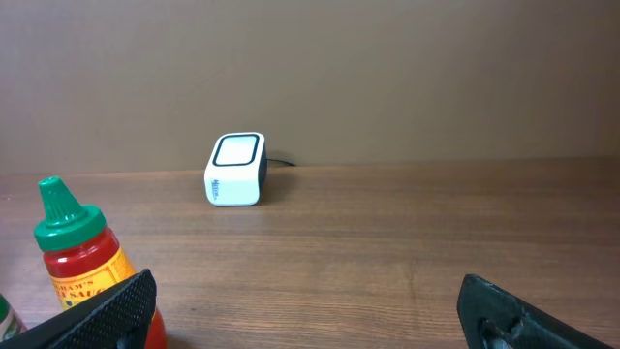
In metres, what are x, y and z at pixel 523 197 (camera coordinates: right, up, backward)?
(0.329, -0.036, -0.473)

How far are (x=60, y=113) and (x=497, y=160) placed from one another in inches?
34.53

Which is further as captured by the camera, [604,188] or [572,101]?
[572,101]

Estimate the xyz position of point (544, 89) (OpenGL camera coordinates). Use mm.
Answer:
(413, 146, -541)

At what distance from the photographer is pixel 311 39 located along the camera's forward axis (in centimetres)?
54.0

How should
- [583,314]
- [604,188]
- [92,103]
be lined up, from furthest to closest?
[92,103] > [604,188] > [583,314]

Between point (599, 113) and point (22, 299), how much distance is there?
900mm

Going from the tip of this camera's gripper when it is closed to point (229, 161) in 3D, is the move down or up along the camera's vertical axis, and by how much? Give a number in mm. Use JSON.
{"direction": "up", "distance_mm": 55}

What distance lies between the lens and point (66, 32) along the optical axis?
1.868 feet

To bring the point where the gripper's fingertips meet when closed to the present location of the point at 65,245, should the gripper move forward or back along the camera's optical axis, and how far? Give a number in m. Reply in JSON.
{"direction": "forward", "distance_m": 0.110}

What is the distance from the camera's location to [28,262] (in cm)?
42.2

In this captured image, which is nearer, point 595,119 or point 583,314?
point 583,314

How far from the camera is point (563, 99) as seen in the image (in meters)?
0.545

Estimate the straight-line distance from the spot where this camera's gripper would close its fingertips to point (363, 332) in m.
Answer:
0.231

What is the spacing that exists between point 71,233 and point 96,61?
1.698 feet

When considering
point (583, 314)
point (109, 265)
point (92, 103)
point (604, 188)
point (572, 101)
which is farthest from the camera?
point (92, 103)

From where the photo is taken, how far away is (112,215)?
518mm

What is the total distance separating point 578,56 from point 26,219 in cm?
96.3

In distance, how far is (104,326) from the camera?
72 millimetres

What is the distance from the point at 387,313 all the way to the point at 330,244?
0.397ft

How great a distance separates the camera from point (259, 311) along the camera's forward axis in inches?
12.57

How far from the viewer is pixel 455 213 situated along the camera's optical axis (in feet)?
1.476

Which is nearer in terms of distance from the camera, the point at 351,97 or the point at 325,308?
the point at 325,308

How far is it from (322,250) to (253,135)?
26.1cm

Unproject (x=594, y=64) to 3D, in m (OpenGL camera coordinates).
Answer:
(0.477, 0.181, -0.517)

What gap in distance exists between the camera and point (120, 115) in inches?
24.85

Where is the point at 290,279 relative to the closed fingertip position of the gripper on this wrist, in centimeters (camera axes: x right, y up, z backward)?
(-1.9, -8.6, -26.2)
